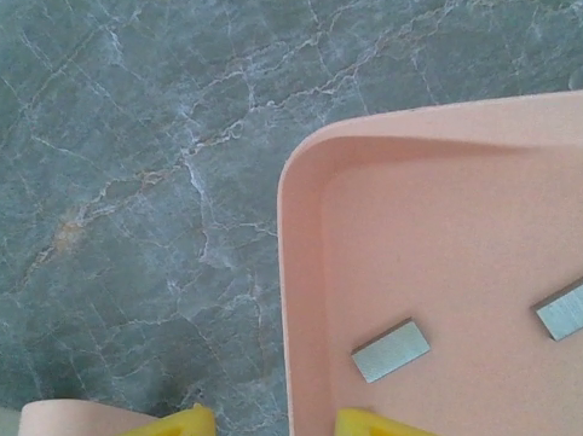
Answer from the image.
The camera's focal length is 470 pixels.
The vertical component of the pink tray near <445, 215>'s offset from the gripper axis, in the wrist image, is 1.2 cm up.
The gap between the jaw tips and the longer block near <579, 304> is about 11.7 cm.
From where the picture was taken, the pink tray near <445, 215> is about 16.5 cm away.
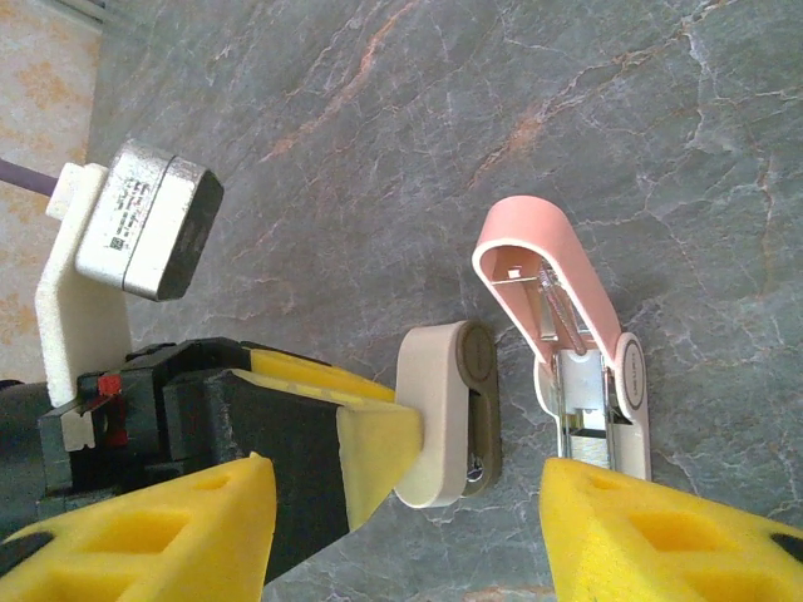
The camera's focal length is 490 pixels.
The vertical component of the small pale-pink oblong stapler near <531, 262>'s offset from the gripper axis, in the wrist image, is 2.8 cm up.
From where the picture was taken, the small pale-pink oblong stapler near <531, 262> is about 11.8 cm away.
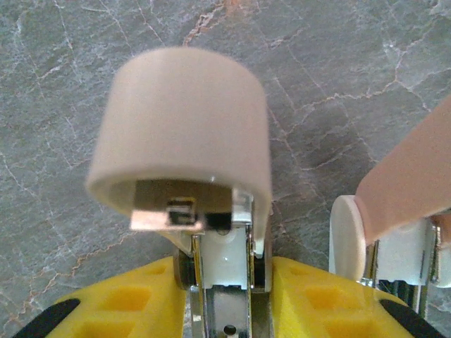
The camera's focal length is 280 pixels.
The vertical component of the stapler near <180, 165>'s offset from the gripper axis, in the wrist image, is 5.3 cm up.
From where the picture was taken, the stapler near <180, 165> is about 4.4 cm away.
